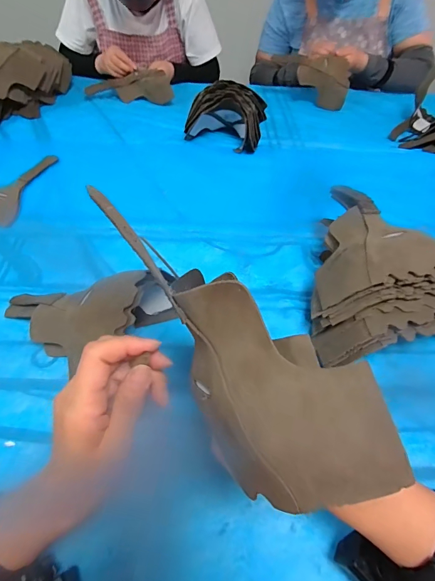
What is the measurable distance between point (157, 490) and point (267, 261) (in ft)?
1.087

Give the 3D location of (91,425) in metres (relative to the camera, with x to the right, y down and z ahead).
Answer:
(-0.082, 0.087, 0.231)

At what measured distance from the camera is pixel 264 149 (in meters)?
0.756

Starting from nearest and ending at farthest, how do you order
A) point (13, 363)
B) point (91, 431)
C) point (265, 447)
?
1. point (265, 447)
2. point (91, 431)
3. point (13, 363)

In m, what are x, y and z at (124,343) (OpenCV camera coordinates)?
(-0.061, 0.035, 0.235)

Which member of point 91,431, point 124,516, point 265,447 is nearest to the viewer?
point 265,447

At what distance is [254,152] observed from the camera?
0.744 m

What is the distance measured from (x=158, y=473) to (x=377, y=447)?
22.1cm

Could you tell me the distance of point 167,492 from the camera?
1.061ft

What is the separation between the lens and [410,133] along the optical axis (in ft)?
2.602

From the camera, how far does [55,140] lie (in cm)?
74.4

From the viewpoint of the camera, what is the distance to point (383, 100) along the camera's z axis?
0.934m

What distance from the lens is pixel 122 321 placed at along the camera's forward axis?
35.8 centimetres

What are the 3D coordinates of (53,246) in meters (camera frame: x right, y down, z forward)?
(-0.242, -0.064, 0.529)

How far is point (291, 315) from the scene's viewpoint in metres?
0.467

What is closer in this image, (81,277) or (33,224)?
(81,277)

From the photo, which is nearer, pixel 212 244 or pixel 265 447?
pixel 265 447

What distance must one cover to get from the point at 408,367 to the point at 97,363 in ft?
1.189

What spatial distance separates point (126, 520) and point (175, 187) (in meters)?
0.522

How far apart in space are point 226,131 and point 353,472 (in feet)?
2.495

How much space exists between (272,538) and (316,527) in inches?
1.66

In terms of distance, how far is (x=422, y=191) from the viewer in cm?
66.0

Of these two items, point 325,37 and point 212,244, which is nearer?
point 212,244
